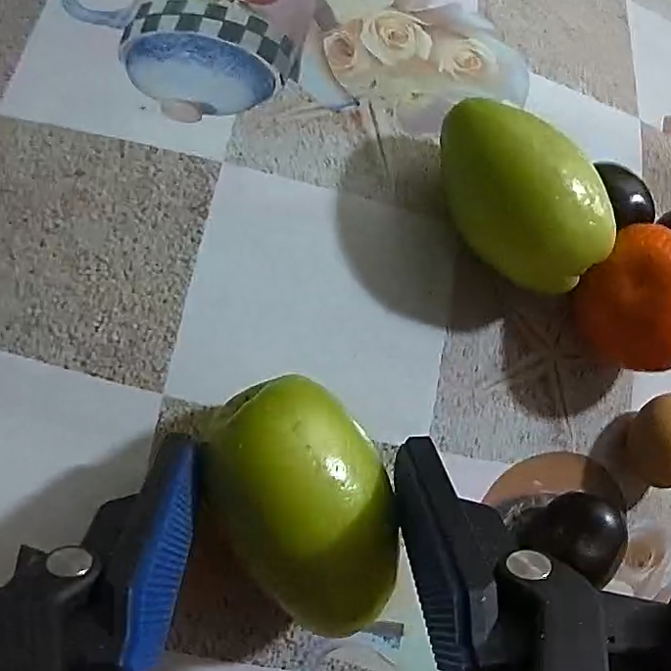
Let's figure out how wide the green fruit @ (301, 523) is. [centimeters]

3.4 centimeters

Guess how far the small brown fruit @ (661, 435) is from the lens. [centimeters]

13.5 centimeters

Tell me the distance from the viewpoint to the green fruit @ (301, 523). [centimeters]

10.1 centimeters

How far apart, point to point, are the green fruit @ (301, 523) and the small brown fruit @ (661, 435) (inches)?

4.1 inches

